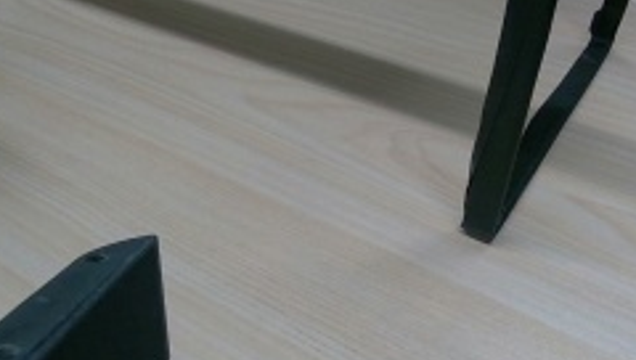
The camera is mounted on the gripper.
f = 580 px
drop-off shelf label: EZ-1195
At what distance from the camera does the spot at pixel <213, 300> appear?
approximately 217mm
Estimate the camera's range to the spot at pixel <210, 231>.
approximately 247mm
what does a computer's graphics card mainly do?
it handles the work of rendering images and video for the display.
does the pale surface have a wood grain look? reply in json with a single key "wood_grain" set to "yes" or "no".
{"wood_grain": "yes"}
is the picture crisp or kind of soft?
it's kind of soft and a bit blurry, without much fine detail.
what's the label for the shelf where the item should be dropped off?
the drop-off shelf label is EZ-1195.
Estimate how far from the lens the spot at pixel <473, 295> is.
approximately 217mm
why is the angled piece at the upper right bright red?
it's not red, it's dark, almost black
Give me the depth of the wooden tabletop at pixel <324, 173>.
approximately 280mm
